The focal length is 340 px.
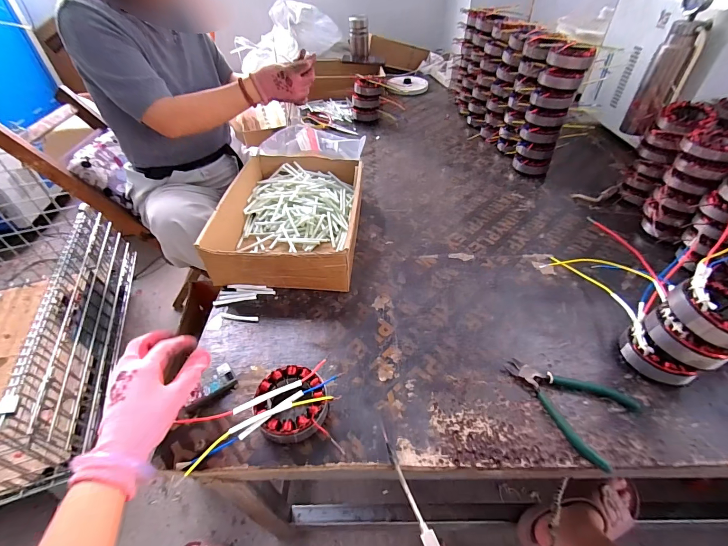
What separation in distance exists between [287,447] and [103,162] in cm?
99.1

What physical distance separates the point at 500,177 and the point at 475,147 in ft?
0.607

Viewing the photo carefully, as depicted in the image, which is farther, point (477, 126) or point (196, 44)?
point (477, 126)

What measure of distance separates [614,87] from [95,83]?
1261 millimetres

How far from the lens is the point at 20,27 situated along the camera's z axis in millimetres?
1479

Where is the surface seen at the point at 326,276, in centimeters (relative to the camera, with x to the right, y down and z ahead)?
(-6.1, 0.6, 54.5)

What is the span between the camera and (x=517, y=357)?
0.487m

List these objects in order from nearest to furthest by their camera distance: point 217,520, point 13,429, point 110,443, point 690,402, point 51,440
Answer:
point 110,443 < point 690,402 < point 13,429 < point 51,440 < point 217,520

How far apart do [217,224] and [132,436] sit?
35.4 centimetres

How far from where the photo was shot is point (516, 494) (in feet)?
2.739

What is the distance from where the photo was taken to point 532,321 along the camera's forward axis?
0.533 m

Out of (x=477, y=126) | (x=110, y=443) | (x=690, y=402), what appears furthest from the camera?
(x=477, y=126)

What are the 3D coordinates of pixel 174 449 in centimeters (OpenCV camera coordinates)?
(-22.2, 20.6, 39.8)

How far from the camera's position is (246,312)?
54.2cm

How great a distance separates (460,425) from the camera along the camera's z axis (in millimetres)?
421

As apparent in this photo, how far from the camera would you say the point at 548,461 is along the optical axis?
1.279 feet

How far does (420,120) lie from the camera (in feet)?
3.639

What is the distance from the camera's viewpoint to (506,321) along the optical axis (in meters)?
0.535

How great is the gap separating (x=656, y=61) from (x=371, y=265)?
750 mm

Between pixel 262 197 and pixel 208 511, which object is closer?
pixel 262 197

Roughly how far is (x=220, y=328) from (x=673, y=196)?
82.3 cm

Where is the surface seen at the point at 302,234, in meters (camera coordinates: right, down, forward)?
(-0.119, -0.074, 0.656)

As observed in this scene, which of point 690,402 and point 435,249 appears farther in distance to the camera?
point 435,249
